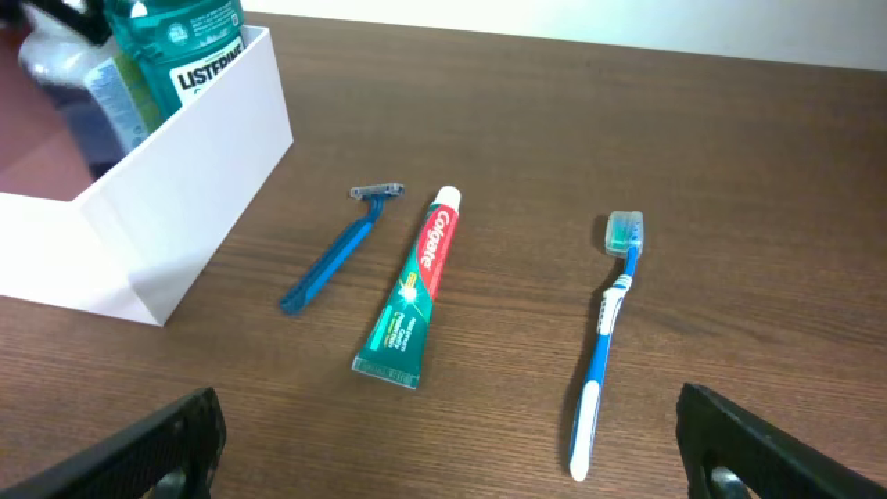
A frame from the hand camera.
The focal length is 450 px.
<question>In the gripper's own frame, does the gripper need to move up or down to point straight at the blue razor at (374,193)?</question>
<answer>Down</answer>
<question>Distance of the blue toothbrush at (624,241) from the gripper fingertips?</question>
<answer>24.4cm</answer>
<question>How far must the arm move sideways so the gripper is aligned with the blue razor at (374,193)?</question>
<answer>Left 5.0cm</answer>
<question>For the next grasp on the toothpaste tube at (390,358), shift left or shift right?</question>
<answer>Left</answer>
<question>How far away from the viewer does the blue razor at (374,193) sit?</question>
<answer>33.5cm</answer>
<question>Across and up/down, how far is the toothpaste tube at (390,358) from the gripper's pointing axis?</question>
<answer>Left 2.7cm, down 8.0cm</answer>
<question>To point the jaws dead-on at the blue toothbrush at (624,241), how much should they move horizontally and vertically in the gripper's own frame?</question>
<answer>Right 12.3cm, down 5.0cm</answer>
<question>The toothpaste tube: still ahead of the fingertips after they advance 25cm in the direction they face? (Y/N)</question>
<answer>N</answer>
